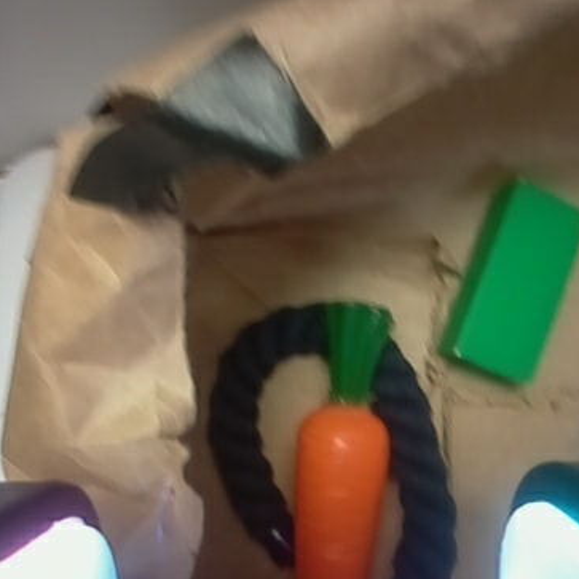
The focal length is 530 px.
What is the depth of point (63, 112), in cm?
19.1
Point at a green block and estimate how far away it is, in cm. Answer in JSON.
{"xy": [517, 278], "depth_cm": 16.5}
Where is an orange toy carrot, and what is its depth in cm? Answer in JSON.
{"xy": [340, 493], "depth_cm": 15.3}
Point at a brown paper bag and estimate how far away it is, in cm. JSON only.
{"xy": [112, 356], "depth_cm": 8.5}
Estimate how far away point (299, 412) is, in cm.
18.5
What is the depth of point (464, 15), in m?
0.085
